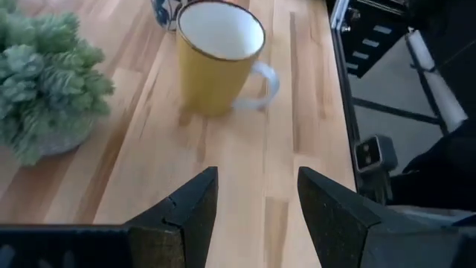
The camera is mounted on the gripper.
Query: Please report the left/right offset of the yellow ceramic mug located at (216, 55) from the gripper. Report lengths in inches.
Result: left by 1.3 inches
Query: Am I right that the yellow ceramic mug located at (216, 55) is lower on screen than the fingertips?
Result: no
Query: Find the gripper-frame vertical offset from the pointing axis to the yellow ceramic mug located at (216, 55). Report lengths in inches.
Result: up by 1.9 inches
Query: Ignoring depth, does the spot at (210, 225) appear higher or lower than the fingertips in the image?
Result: lower
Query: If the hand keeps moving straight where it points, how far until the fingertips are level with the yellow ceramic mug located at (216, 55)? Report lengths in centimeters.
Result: 15.0 centimeters
